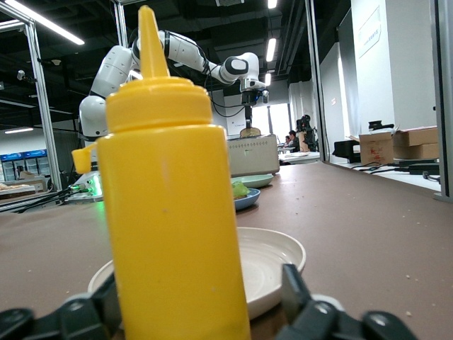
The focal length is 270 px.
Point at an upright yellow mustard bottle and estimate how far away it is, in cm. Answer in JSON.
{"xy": [170, 205], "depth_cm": 8.3}
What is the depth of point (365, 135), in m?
1.223
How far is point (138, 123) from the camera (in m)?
0.089
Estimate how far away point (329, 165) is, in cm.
138.5
